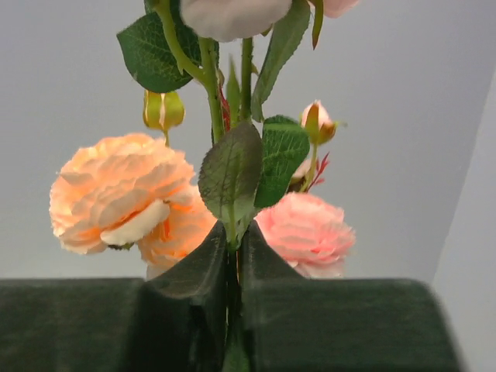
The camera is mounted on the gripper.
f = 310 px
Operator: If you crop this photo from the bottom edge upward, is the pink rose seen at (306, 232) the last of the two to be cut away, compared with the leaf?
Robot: no
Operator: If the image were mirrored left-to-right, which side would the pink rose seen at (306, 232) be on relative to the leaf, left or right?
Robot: left
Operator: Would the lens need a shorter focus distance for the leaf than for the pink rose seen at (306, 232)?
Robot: yes
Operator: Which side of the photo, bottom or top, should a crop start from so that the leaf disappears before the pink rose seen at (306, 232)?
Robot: top
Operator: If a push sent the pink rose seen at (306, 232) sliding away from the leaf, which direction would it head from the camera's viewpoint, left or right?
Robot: right
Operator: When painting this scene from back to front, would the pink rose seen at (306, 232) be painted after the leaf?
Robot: no
